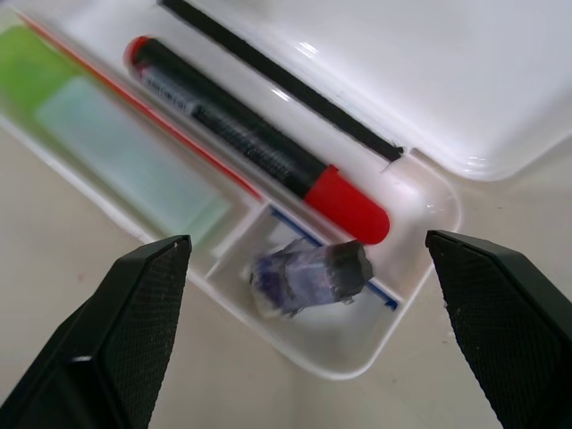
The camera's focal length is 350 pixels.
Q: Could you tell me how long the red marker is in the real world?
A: 5.5 inches.
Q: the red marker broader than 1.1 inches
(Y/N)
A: N.
